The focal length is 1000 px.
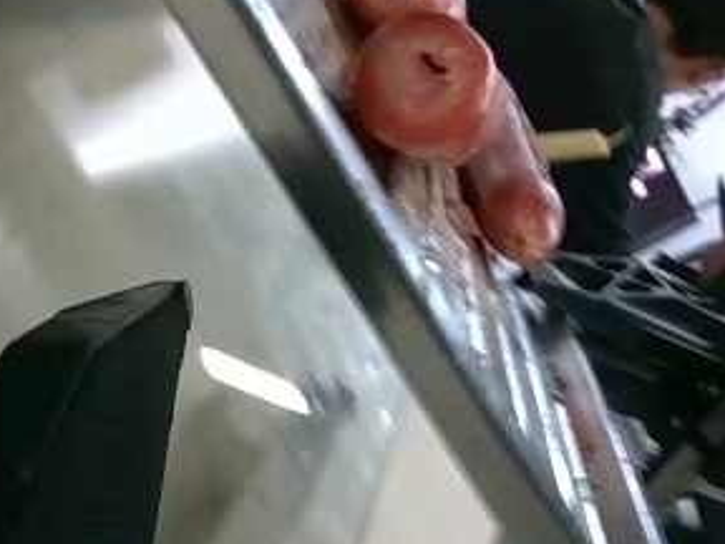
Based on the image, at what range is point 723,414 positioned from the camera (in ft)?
0.873

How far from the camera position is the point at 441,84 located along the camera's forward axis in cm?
16.8

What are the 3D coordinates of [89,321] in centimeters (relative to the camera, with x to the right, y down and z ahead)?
(-2.4, 0.4, 8.8)

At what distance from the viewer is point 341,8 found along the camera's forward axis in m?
0.203

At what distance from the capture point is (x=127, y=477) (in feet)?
0.280

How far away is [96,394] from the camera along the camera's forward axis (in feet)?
0.258

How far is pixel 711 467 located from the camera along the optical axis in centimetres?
26.8

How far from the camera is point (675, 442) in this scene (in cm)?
27.2

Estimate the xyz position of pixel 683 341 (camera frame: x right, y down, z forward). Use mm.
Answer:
(85, 18, 260)

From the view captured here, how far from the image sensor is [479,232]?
0.214 metres

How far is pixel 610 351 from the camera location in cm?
26.6
